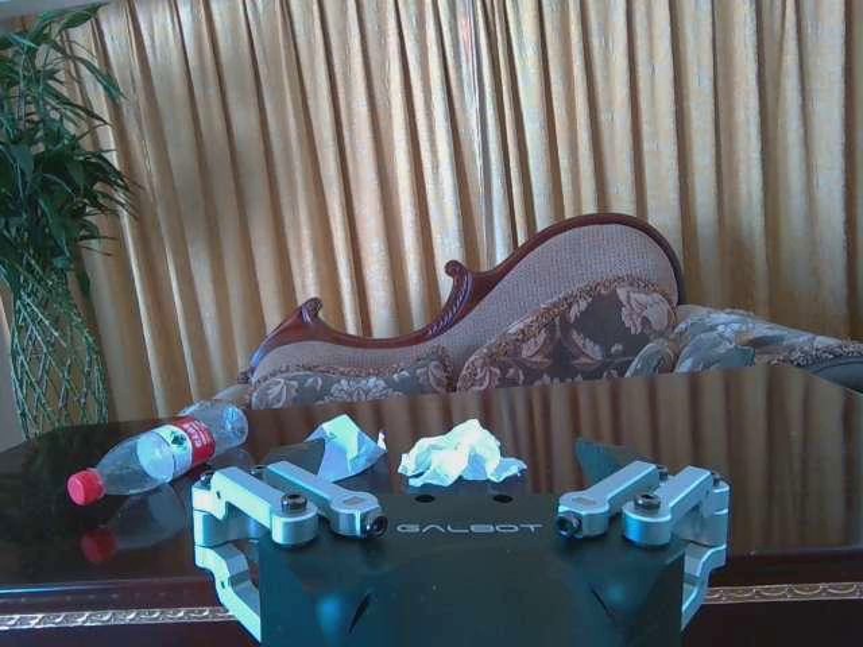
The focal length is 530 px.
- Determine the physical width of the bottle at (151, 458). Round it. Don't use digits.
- six centimetres
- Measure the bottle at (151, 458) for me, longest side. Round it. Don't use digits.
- twenty-one centimetres
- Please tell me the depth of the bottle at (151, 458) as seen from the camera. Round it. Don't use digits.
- fifty-seven centimetres
